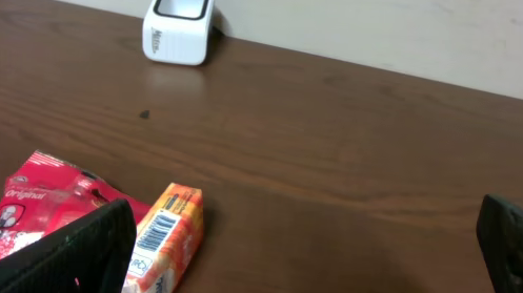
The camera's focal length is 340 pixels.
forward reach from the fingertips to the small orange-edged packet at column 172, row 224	9 cm
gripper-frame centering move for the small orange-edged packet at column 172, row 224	Left by 8 cm and down by 9 cm
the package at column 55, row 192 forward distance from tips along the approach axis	11 cm
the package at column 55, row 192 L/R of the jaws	Left
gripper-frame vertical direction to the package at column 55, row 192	Down
